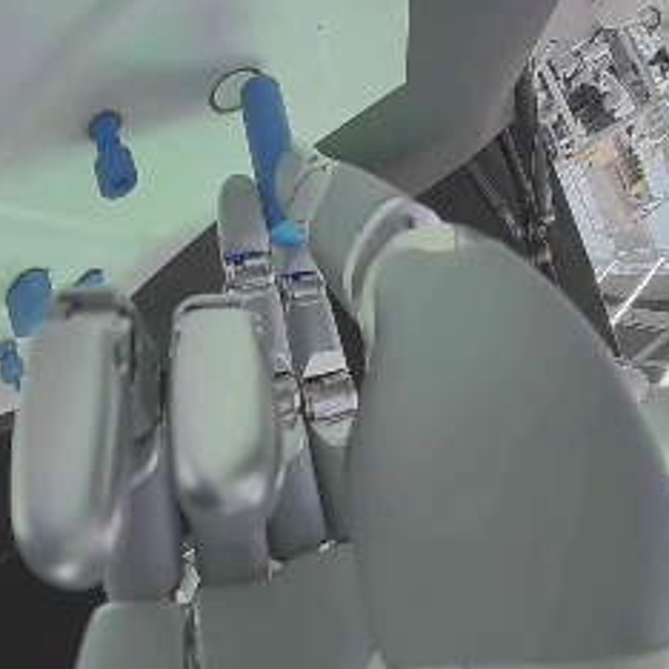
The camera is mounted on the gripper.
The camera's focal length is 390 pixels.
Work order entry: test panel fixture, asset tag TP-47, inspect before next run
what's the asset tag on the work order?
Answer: TP-47
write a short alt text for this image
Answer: A grey robotic hand pinches a blue rod beside a pale panel with other blue parts on it.
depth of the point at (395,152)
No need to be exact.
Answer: 35cm
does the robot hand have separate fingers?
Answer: Yes, it has several separate jointed fingers.
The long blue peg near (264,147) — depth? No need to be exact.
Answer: 13cm
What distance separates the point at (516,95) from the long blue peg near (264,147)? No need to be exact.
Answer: 56cm
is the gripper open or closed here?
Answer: The thumb and fingers are closed around a blue rod.
